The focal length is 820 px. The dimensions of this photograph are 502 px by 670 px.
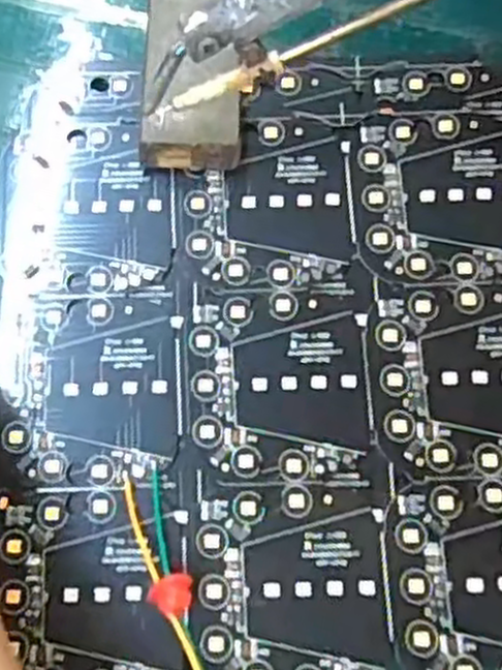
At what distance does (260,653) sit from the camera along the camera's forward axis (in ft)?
0.78

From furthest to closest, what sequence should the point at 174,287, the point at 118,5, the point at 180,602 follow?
the point at 118,5
the point at 174,287
the point at 180,602

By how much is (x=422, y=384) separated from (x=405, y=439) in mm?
17

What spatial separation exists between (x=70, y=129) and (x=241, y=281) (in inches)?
2.83

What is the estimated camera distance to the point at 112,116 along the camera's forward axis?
25.1 centimetres

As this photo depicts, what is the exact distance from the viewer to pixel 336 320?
0.25m

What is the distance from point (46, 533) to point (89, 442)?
0.087 feet

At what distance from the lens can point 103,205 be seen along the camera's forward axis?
0.25 metres

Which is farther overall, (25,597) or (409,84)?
(409,84)

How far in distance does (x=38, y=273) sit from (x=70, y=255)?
11 millimetres

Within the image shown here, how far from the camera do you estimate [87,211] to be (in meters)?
0.25

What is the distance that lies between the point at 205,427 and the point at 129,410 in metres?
0.02

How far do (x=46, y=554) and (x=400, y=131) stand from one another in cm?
16.2

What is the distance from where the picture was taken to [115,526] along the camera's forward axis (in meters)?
0.24

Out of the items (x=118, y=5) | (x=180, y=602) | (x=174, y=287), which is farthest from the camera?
(x=118, y=5)

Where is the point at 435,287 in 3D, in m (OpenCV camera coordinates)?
(0.054, -0.015, 0.252)

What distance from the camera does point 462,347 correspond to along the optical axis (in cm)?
25.1

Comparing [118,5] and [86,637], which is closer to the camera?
[86,637]

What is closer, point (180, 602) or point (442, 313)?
point (180, 602)

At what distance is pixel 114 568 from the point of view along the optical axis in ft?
0.78

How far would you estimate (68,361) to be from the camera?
0.789 ft

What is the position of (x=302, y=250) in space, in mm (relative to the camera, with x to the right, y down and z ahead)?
(15, -26, 250)

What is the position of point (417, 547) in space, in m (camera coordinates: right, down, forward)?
(0.044, 0.056, 0.244)
